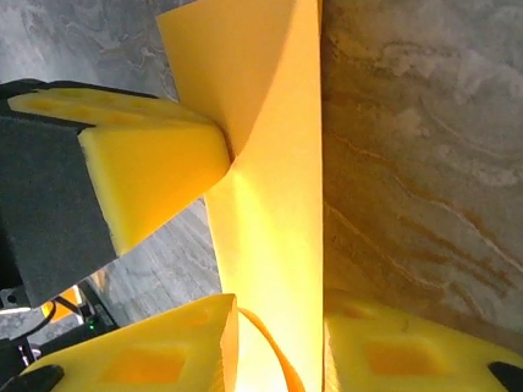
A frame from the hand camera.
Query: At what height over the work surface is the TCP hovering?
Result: 2.5 centimetres
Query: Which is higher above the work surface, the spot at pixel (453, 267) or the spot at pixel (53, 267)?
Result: the spot at pixel (53, 267)
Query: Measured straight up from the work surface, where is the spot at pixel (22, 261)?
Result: 6.1 centimetres
